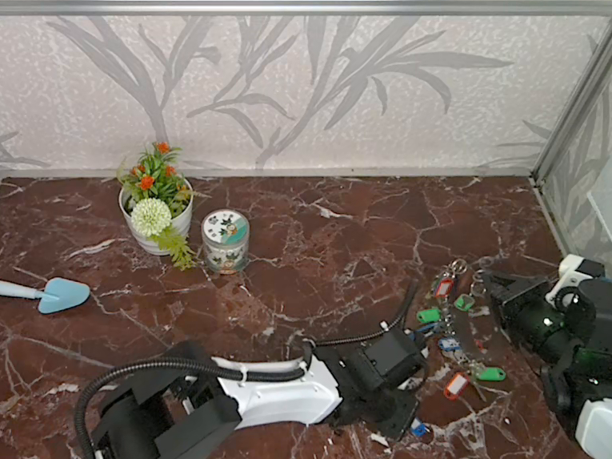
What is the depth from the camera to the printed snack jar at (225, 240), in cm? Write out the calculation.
Actual span ≈ 11.3 cm
Edge pixels: (225, 209), (225, 272)
Span in pixels = 272 - 209 = 63 px
Focal length ≈ 590 px
Distance = focal length * actual span / span in pixels = 590 * 11.3 / 63 = 105.8 cm
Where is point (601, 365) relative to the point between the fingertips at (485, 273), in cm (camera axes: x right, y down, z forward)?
4.5, 8.7, -20.2
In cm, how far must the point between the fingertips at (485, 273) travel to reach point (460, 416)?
23.2
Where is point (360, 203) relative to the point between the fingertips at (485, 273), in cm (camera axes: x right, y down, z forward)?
-11.1, -11.6, 33.9
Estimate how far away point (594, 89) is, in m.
1.085
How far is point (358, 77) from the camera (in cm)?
111.6
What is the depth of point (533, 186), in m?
1.246
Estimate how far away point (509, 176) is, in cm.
126.1
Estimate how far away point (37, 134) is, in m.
1.208
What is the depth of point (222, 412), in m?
0.513
